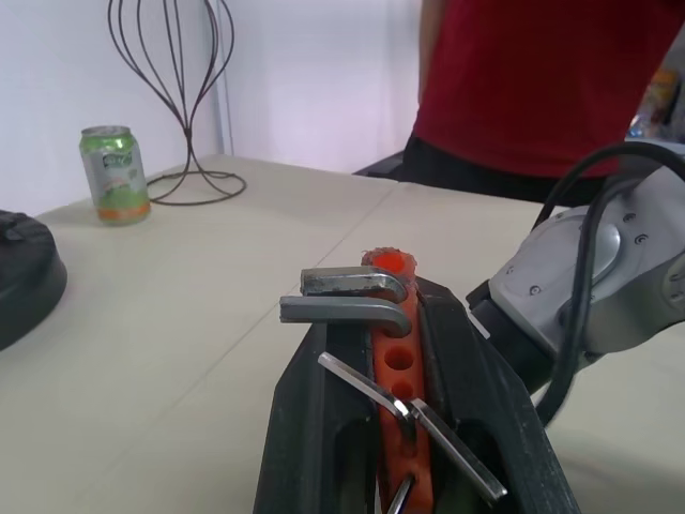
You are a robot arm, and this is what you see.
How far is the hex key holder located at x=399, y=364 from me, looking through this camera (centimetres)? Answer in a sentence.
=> In camera coordinates, the hex key holder located at x=399, y=364 has a depth of 7.3 cm.
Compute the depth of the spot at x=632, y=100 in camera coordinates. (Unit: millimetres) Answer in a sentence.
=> In this image, the depth of the spot at x=632, y=100 is roughly 671 mm.
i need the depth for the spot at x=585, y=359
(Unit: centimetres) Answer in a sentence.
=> Along the camera's viewing axis, the spot at x=585, y=359 is 18.9 cm out.
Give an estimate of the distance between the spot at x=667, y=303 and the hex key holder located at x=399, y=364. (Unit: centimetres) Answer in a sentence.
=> Measured in 3D, the distance from the spot at x=667, y=303 to the hex key holder located at x=399, y=364 is 13.8 cm.
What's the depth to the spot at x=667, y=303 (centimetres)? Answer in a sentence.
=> The range from the camera to the spot at x=667, y=303 is 15.5 cm.
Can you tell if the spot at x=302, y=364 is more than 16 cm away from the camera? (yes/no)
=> No.
